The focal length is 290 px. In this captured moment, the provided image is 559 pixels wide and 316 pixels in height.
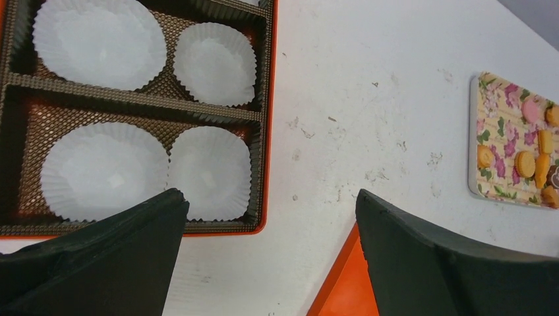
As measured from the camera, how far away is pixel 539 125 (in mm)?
560

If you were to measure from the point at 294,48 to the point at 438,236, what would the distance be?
0.985 ft

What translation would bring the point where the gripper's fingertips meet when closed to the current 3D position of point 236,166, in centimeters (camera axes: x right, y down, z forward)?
(-3.8, -1.1, 14.9)

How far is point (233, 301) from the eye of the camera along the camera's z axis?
0.950 feet

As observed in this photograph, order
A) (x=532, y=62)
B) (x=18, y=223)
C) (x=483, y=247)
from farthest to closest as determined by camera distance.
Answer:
(x=532, y=62)
(x=18, y=223)
(x=483, y=247)

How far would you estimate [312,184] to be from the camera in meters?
0.338

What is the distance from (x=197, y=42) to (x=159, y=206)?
0.207 metres

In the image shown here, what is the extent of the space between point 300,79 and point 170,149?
17.0 centimetres

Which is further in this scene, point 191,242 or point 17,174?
point 191,242

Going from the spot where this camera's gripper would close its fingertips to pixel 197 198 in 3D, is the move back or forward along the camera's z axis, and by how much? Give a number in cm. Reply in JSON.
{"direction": "forward", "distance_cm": 12.9}

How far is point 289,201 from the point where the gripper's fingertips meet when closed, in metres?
0.178

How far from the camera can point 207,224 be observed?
24.9 cm

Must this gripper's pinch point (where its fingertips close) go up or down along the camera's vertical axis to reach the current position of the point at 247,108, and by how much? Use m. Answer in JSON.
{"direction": "up", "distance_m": 0.071}

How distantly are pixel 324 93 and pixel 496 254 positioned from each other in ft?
1.009

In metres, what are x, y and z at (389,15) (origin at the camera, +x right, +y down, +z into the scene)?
(0.162, -0.212, 0.411)

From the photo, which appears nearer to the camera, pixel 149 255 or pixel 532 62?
pixel 149 255

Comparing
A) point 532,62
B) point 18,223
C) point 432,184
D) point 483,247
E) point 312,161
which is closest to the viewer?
point 483,247

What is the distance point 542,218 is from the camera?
547mm

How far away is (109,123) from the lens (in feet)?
0.802

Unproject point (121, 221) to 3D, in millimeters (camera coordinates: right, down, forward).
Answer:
(-54, 21, 97)

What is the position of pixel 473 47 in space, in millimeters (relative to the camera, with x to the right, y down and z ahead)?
(342, -200, 492)

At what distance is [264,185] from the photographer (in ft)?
0.853

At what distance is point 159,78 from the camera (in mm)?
272

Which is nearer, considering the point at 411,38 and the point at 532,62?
the point at 411,38

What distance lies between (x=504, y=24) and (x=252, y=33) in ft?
1.762

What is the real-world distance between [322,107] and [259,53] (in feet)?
0.358

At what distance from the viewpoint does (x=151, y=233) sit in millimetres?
110
